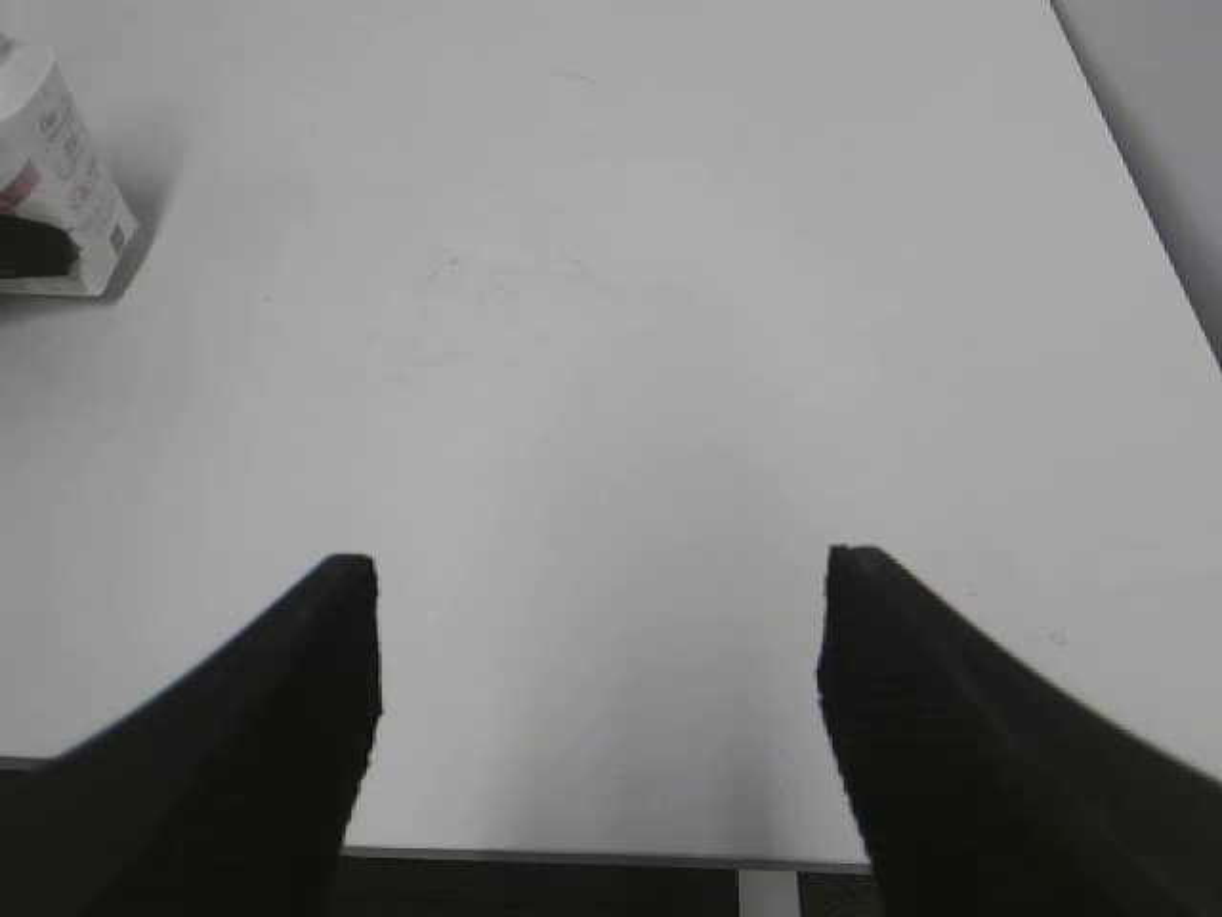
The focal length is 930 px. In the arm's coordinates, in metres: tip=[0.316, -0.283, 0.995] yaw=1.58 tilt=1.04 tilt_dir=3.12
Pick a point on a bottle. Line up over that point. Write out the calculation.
Bottle: at (58, 182)
Where the gripper would land: (567, 906)
Error right in the picture ~ -0.217 m
Error up in the picture ~ 0.268 m
Picture right, in the arm's axes = (cos(yaw), sin(yaw)) = (cos(1.58), sin(1.58)) = (-0.009, 1.000)
Picture up, in the arm's axes = (-sin(yaw), cos(yaw)) = (-1.000, -0.009)
Move = error right * picture right + error up * picture up = -0.217 * (-0.009, 1.000) + 0.268 * (-1.000, -0.009) = (-0.266, -0.219) m
Target = tip + move = (0.316, -0.283) + (-0.266, -0.219) = (0.050, -0.502) m
Distance to move = sqrt((-0.266)**2 + (-0.219)**2) = 0.345 m
Lined up to begin with (within 0.02 m)? 0.345 >= 0.02, so no
